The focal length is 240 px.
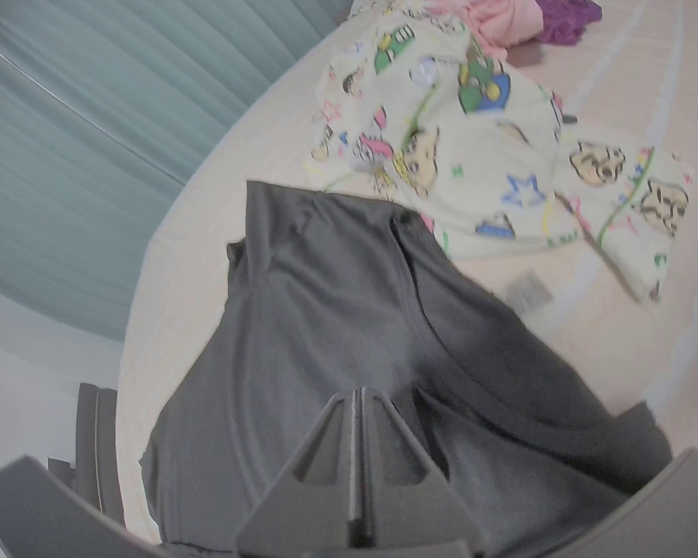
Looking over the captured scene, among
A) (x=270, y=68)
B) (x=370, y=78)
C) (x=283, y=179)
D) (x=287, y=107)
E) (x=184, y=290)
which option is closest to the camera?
(x=370, y=78)

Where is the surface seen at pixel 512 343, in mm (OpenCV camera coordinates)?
(86, 35, 110)

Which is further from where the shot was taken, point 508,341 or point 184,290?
point 184,290

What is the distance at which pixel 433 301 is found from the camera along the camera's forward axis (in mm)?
148

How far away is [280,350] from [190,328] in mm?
236

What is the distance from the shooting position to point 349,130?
0.205 metres

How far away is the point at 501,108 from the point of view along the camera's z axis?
11.3cm

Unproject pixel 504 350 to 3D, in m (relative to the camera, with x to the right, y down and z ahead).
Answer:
(0.082, 0.038, 0.111)

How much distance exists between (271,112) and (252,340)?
25.81 inches

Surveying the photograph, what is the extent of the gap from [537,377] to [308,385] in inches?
5.94

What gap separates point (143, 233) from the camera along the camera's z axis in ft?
4.159

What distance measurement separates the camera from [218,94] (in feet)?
3.304

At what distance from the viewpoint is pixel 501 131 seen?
9.7 centimetres

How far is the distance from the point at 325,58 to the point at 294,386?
2.816 ft

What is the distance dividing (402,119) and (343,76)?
16.0 cm

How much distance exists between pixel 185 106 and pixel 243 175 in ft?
3.600

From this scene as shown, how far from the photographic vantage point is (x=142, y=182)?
1.092m

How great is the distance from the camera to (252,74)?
1.018 metres

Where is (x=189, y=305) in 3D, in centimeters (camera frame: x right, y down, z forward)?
(-27.9, 4.9, 37.4)

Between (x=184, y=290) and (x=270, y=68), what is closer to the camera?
(x=184, y=290)

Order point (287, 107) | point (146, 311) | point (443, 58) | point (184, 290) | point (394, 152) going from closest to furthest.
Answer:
point (443, 58)
point (394, 152)
point (184, 290)
point (287, 107)
point (146, 311)

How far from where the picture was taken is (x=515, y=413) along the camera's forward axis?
9.3 centimetres

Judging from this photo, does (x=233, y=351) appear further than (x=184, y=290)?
No
